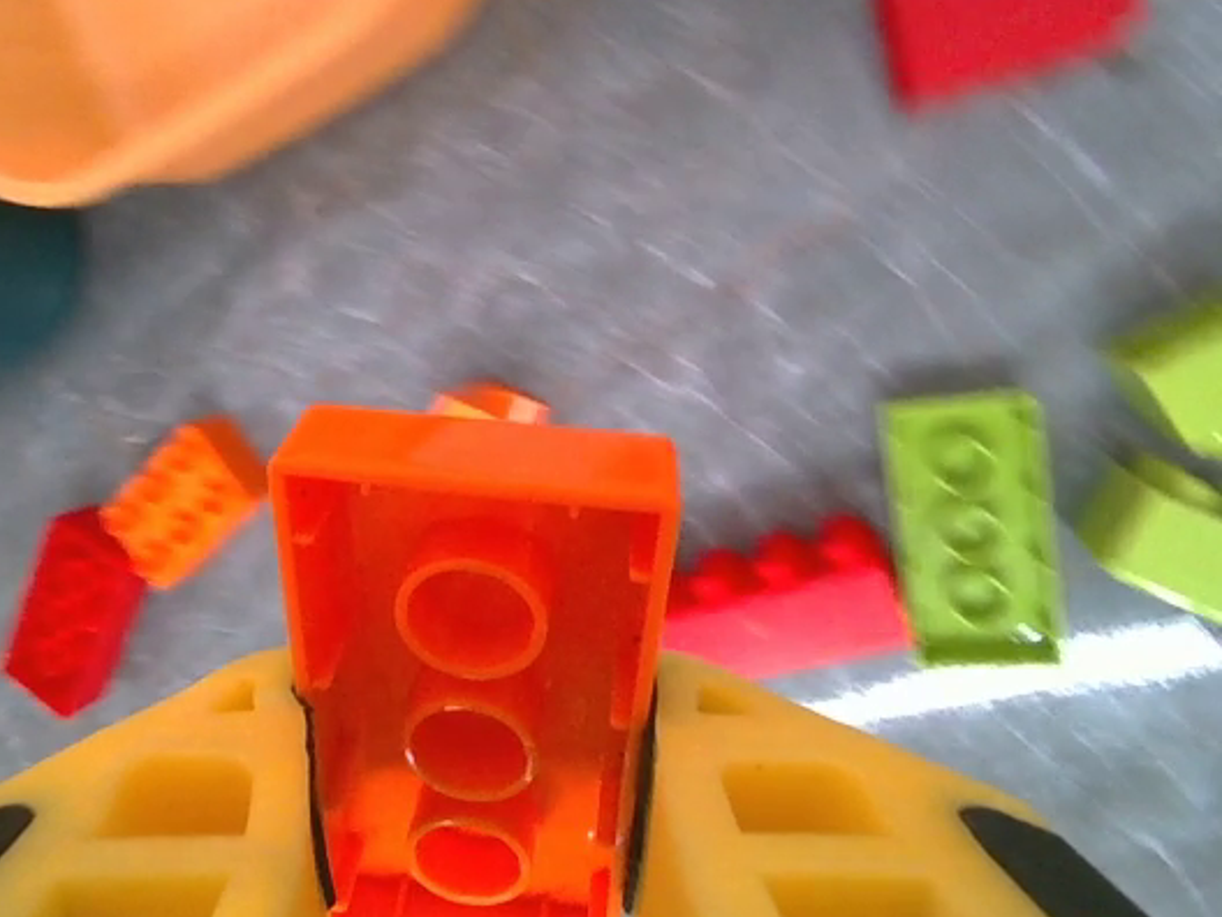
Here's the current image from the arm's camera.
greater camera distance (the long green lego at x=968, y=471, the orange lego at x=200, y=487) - The orange lego
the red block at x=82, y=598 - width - 36 mm
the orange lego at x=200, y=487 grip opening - 34 mm
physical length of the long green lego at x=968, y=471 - 64 mm
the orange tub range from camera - 281 mm
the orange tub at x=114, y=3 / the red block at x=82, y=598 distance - 190 mm
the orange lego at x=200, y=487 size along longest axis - 53 mm
